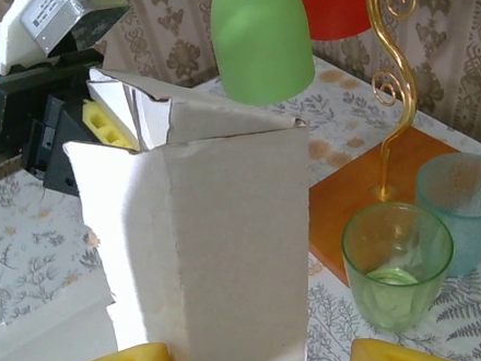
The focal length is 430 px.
In OpenGL-style texture coordinates with v = 0 at the bottom of the image, which has the smaller v, the teal cup at (468, 188) or the green tumbler?
Answer:
the teal cup
Moving the teal cup at (468, 188) away from the photo's centre by pushing: which side is the pusher on, left or right?
Answer:
left
From the camera's view, to catch the green cup at (396, 245) before it topples sideways into the green tumbler, put the support on its right or left side?
Answer:
left
Using clock directions with 12 straight ahead, is the teal cup at (468, 188) nearer 9 o'clock or 3 o'clock for someone behind the camera facing the same way?
Answer:
3 o'clock
If this photo were mirrored horizontally, would the green cup at (396, 245) appear to the left or right of the green tumbler?
Answer:
left
